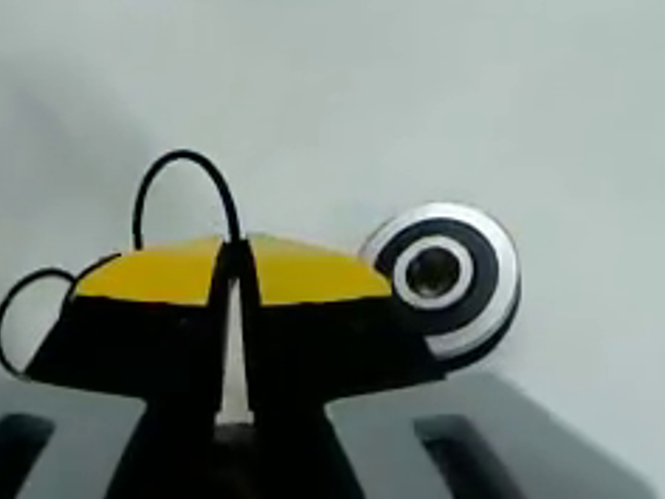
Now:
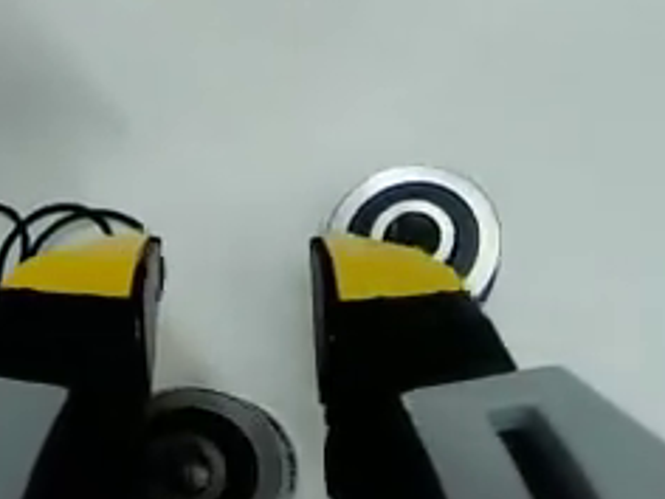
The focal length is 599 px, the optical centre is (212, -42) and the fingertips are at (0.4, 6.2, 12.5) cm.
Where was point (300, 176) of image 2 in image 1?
[333, 217]
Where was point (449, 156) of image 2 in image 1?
[468, 189]
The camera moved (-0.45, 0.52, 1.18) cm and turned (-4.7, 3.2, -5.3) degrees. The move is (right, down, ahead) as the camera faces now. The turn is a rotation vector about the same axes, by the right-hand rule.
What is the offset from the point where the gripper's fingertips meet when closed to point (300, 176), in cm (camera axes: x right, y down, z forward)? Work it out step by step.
Match in image 1: (333, 217)
Lens distortion: too large to triangulate
Depth by eye ≈ 16.2 cm
Right of the camera ≈ 2.5 cm
Down from the camera ≈ 6.2 cm
From the fingertips = (right, down, depth) - fingertips = (2.5, 6.2, 16.2) - (0.4, 6.2, 12.5) = (2.1, 0.0, 3.7) cm
If I closed now, would that point be between the fingertips? no
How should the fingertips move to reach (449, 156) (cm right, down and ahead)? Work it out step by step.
Match in image 1: (468, 189)
Lens distortion: too large to triangulate
Depth by eye ≈ 15.1 cm
Right of the camera ≈ 6.6 cm
Down from the camera ≈ 5.5 cm
From the fingertips = (right, down, depth) - fingertips = (6.6, 5.5, 15.1) - (0.4, 6.2, 12.5) = (6.2, -0.7, 2.6) cm
If I closed now, would that point be between the fingertips? no
